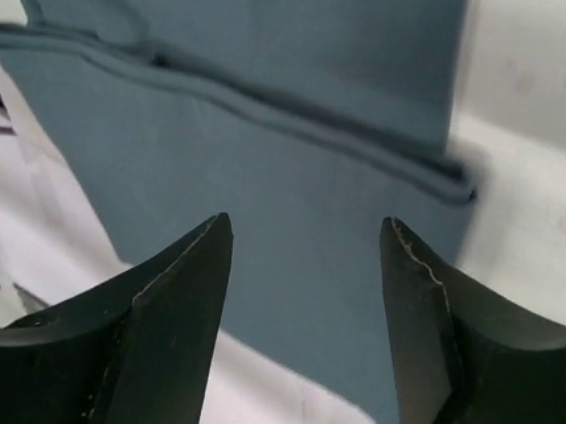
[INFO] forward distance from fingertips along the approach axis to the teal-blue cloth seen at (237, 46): 9.3 cm.
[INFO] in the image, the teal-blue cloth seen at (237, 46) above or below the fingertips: Above.
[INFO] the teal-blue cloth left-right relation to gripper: Left.
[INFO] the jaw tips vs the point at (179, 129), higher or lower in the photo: Lower.
